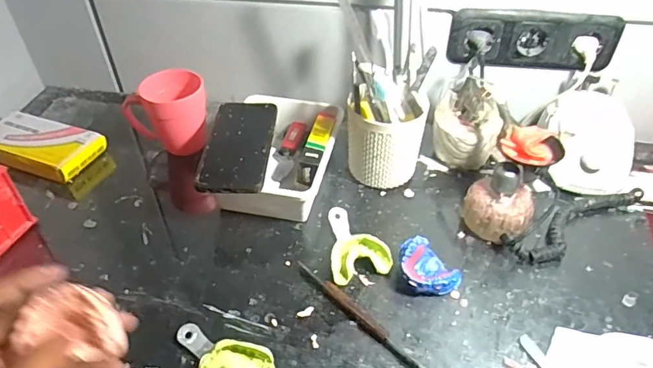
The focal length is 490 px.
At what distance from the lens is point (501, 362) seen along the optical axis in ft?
1.493

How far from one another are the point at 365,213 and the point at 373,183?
4.4 cm

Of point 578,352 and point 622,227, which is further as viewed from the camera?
point 622,227

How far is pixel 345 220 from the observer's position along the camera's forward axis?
576mm

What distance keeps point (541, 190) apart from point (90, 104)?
68.0 cm

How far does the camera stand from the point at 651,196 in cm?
61.4

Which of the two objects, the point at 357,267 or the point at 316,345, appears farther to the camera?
the point at 357,267

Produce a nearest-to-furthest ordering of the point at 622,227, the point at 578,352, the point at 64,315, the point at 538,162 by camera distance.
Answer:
the point at 64,315 < the point at 578,352 < the point at 538,162 < the point at 622,227

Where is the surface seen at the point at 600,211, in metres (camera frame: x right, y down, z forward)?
(0.339, 0.034, 0.596)

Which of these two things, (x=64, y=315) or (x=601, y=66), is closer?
(x=64, y=315)

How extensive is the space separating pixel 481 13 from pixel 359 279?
1.282 feet

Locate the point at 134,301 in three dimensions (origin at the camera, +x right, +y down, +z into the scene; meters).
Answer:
(-0.199, 0.121, 0.505)

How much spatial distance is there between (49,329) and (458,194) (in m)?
0.470

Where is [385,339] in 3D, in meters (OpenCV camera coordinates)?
(0.058, 0.152, 0.472)

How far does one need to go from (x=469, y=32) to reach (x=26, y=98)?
2.257 ft

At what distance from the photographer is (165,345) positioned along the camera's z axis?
470 millimetres

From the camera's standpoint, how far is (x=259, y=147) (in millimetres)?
580

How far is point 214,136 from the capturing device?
59.7 centimetres

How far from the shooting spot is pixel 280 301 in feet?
1.670

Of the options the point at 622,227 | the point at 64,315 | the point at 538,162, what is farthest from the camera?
the point at 622,227

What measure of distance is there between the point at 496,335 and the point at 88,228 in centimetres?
47.2

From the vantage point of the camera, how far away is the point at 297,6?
2.222 ft

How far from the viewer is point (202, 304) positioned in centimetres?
50.6
